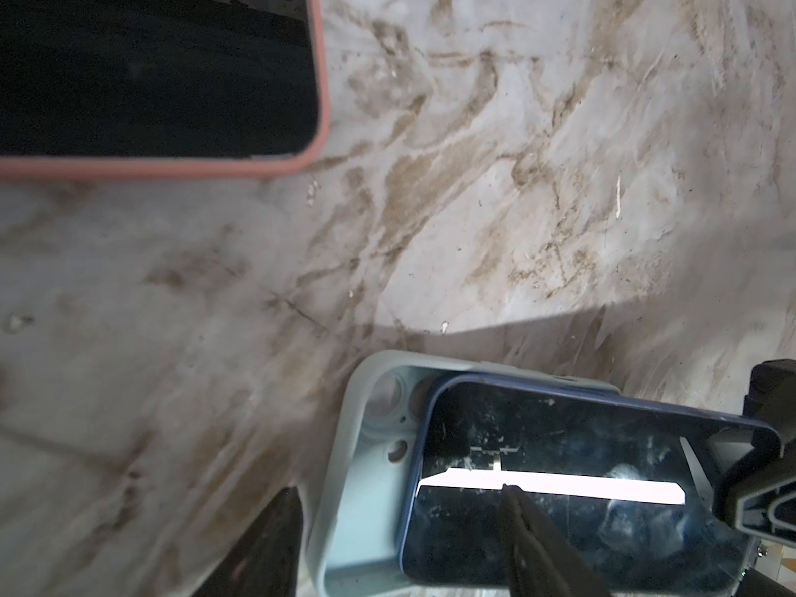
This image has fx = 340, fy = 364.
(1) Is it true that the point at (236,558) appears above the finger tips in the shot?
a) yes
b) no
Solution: b) no
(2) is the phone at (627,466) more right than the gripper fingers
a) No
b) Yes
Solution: b) Yes
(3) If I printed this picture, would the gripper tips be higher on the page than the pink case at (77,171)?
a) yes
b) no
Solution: b) no
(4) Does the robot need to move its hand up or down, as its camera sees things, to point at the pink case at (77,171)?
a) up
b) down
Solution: a) up
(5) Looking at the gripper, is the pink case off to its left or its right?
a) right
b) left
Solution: b) left
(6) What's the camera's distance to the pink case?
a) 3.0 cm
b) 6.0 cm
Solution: b) 6.0 cm
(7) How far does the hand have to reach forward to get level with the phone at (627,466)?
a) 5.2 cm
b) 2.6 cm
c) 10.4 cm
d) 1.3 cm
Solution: b) 2.6 cm
